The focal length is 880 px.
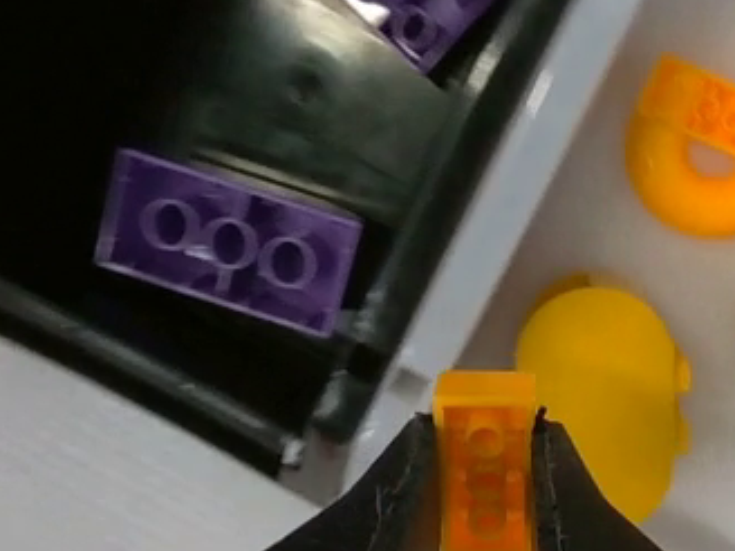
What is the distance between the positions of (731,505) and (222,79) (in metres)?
0.18

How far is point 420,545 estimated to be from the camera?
91 mm

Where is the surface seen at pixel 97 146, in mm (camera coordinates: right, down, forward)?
(-72, -34, 256)

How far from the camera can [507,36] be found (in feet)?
0.53

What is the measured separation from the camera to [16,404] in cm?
28.3

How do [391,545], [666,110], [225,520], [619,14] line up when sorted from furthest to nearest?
[225,520]
[666,110]
[619,14]
[391,545]

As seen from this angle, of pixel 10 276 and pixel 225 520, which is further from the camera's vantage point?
pixel 225 520

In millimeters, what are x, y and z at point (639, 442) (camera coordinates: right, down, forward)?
(66, 41, 206)

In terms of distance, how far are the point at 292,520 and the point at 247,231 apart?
9.1 cm

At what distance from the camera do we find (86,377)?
0.24 m

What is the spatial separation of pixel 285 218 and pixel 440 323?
7.5cm

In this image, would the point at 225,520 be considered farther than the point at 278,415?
Yes

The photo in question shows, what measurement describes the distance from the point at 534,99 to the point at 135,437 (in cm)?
17.2

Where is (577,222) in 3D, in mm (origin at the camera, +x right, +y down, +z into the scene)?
(57, -14, 236)

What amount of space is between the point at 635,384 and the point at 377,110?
10.1 centimetres

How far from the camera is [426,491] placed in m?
0.11

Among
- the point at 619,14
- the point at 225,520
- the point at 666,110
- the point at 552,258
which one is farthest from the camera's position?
the point at 225,520

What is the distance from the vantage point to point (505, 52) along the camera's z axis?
16.2 centimetres

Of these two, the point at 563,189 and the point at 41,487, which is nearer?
the point at 563,189

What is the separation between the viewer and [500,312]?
24.2cm

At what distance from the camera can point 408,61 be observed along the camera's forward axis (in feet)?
0.73

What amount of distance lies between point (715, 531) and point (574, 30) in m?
0.15

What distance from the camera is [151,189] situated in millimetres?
239
